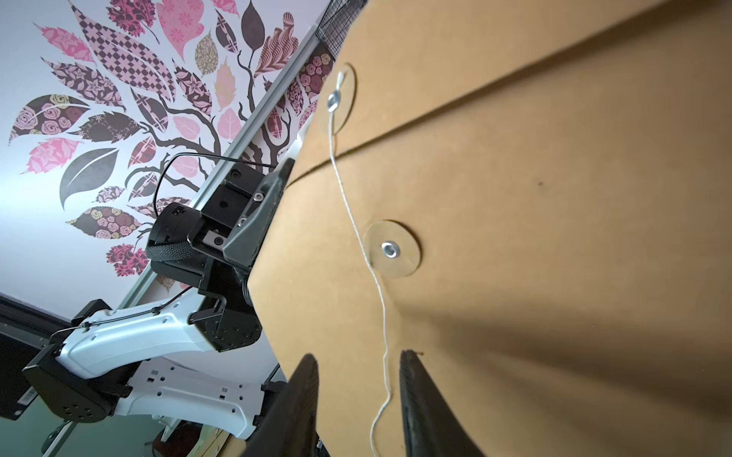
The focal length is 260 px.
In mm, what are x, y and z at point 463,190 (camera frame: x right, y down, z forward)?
(29, -8, 70)

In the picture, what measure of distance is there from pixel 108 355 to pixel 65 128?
524mm

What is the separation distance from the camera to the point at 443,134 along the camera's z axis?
0.068 meters

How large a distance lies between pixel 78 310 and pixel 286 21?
821 millimetres

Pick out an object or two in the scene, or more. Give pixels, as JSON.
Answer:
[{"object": "thin white string", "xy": [347, 206]}]

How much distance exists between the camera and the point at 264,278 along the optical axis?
16.1 cm

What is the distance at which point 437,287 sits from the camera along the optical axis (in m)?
0.089

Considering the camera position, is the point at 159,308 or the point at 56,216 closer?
the point at 159,308

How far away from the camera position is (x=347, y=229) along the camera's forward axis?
0.357 feet

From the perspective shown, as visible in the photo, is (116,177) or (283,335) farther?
(116,177)

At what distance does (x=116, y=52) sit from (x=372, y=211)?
0.744 m

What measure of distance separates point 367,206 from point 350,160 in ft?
0.056

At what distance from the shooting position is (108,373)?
1.073 feet

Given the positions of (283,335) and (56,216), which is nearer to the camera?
(283,335)

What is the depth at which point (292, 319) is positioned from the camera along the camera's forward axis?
0.157 m

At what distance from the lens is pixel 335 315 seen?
0.433ft

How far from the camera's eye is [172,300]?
12.11 inches

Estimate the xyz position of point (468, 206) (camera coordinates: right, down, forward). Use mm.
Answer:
(31, -4, 71)
